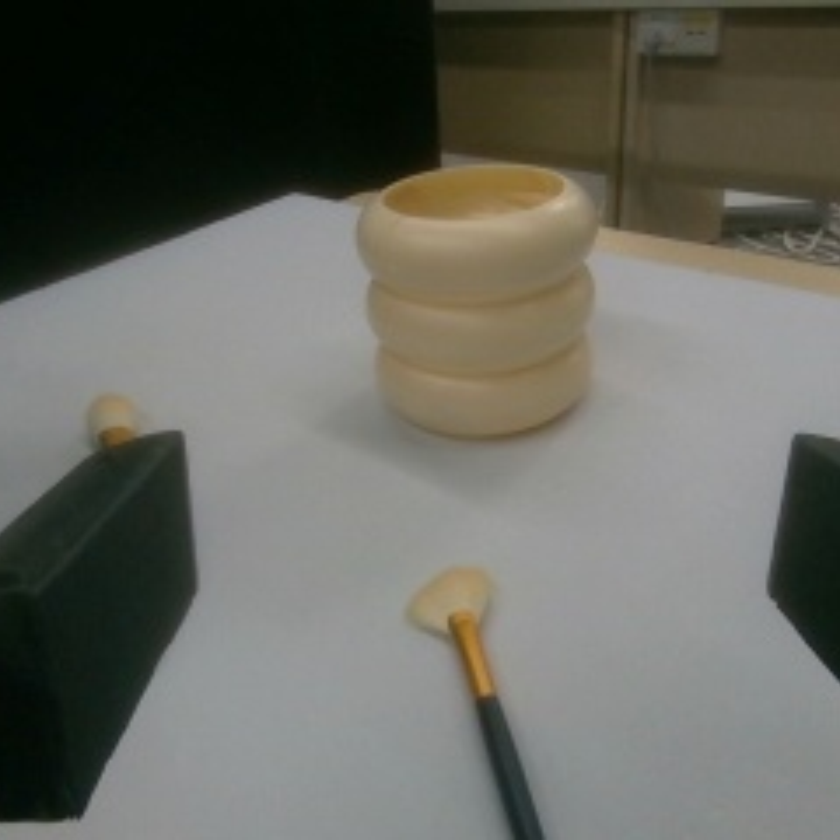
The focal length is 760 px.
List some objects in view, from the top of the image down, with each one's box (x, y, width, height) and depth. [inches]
- makeup brush: [88, 396, 52, 52]; 14.4 in
- makeup brush: [410, 567, 132, 273]; 10.0 in

